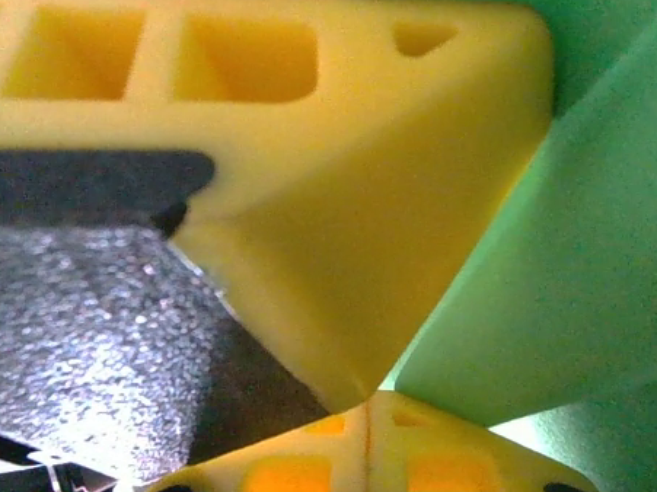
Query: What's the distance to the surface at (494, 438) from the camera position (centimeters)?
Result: about 7.4 cm
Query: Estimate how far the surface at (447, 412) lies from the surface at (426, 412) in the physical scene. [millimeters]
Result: about 4 mm
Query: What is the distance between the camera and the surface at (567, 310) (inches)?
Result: about 2.5 in
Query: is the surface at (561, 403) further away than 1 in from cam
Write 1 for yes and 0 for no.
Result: 1
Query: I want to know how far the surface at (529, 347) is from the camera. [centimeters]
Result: about 7.0 cm
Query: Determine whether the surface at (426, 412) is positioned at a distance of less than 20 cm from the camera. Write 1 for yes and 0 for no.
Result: 1
